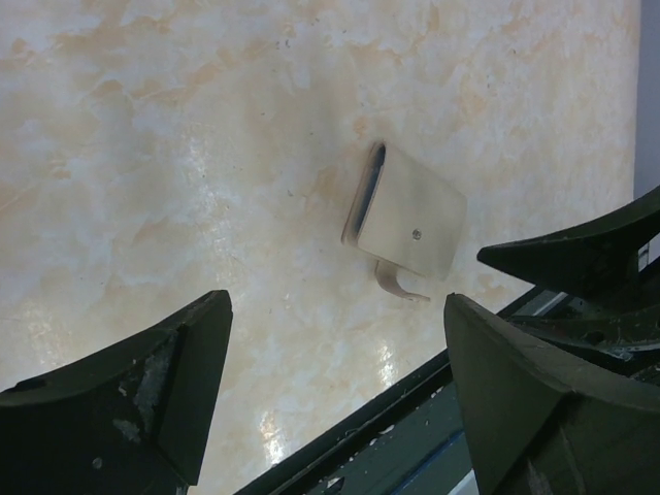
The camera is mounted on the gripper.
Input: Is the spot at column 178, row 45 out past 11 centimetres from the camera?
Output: yep
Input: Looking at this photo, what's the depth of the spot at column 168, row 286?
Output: It's about 24.0 centimetres away.
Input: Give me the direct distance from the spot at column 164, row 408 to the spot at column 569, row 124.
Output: Roughly 53.0 centimetres in a straight line.
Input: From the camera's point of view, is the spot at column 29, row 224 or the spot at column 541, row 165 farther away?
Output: The spot at column 541, row 165 is more distant.
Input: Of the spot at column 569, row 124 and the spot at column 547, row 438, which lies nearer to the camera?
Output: The spot at column 547, row 438.
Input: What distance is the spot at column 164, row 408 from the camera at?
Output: About 9.5 centimetres from the camera.
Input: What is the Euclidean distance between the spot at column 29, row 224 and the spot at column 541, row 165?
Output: Straight line: 45.6 centimetres.
